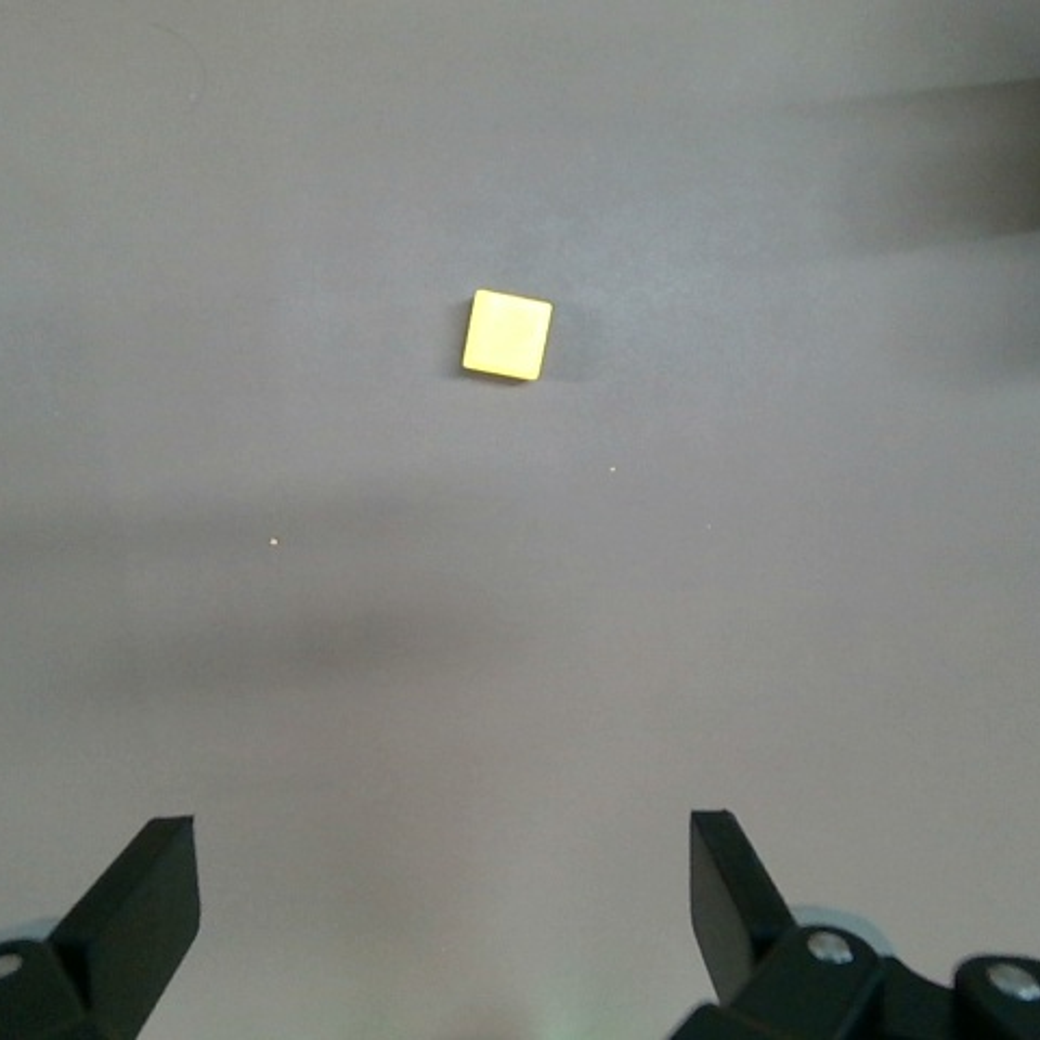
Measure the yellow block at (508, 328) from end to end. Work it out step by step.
Physical size ≈ 5.0 cm
Edge pixels: (500, 373), (515, 294)
Size in the image = √((515 - 500)² + (373 - 294)²) = 80 px
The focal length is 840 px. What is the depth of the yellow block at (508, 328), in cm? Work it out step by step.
Distance from the camera = focal length × physical size / size in the image = 840 × 5.0 / 80 = 52.5 cm
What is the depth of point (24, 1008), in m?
0.096
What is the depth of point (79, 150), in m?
0.547
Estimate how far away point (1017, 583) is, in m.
0.623
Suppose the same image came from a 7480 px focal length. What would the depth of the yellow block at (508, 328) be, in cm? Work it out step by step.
Distance from the camera = focal length × physical size / size in the image = 7480 × 5.0 / 80 = 467.5 cm
